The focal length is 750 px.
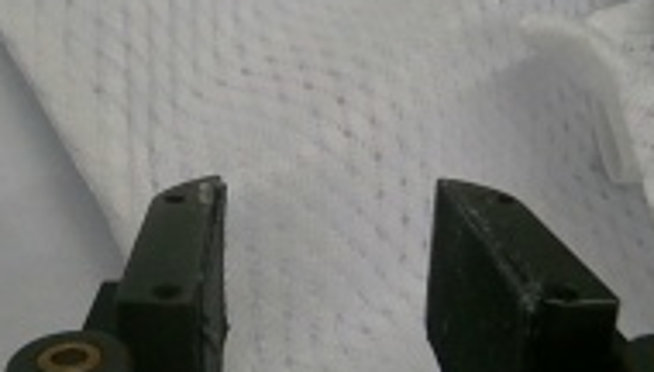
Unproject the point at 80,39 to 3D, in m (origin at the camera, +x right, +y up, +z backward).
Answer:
(-0.051, 0.030, -0.153)

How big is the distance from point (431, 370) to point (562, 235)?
5.4 cm

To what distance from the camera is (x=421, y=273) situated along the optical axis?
15.5 centimetres

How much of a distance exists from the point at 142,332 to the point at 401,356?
0.08 metres

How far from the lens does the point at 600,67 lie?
0.601ft

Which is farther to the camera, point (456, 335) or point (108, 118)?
point (108, 118)

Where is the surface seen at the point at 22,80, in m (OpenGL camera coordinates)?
(-0.061, 0.021, -0.144)

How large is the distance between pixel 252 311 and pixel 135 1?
73 millimetres

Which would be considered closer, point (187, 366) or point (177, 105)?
point (187, 366)

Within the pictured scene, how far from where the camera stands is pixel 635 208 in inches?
7.28

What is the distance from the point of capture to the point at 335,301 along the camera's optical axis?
0.14 metres

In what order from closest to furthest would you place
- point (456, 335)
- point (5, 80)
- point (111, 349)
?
1. point (111, 349)
2. point (456, 335)
3. point (5, 80)

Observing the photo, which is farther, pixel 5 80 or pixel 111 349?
pixel 5 80

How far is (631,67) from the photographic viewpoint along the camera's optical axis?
0.605ft

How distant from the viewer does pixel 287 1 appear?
0.18m

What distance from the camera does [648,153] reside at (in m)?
0.18

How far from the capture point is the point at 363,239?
15.3 centimetres

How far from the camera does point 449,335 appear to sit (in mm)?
98

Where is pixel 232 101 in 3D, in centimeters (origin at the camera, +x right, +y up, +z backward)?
(-2.1, 1.8, -15.9)

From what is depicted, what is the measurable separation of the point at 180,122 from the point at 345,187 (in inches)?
1.45

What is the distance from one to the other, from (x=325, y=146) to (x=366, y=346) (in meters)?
0.04

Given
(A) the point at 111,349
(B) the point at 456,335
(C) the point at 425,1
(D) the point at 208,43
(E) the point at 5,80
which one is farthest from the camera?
(C) the point at 425,1

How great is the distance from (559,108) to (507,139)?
18 millimetres
